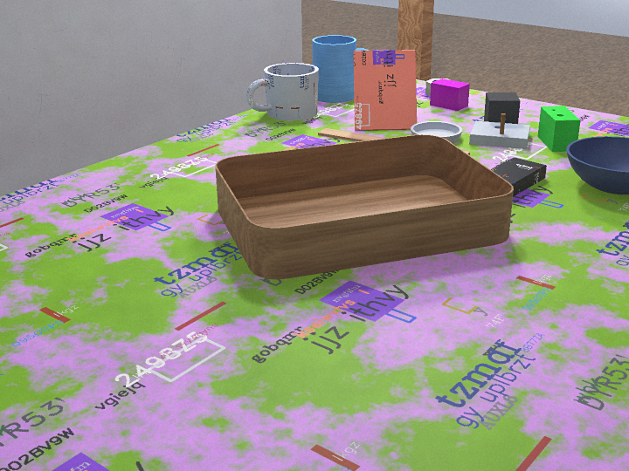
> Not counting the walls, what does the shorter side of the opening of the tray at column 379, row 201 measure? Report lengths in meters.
Approximately 0.19m.
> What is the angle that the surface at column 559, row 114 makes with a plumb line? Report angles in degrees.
Approximately 90 deg.
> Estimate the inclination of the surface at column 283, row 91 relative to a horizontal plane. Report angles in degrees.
Approximately 88 deg.
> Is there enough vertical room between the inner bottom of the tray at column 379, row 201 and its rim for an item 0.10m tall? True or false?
False.
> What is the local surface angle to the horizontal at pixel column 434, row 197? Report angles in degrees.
Approximately 0 deg.
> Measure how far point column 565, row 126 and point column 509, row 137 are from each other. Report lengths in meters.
Approximately 0.07m.
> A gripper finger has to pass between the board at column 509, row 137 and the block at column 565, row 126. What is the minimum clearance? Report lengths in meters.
Approximately 0.01m.
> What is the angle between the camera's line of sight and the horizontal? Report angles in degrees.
Approximately 25 deg.
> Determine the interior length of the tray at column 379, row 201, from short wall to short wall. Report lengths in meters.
Approximately 0.27m.
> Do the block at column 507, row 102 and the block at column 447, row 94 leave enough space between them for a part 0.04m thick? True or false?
True.
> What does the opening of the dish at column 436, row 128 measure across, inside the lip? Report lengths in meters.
Approximately 0.06m.
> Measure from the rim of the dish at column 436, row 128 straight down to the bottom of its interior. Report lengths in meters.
Approximately 0.01m.
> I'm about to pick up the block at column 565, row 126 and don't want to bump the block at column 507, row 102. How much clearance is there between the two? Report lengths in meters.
Approximately 0.04m.
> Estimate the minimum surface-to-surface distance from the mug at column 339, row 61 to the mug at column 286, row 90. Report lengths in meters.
Approximately 0.03m.
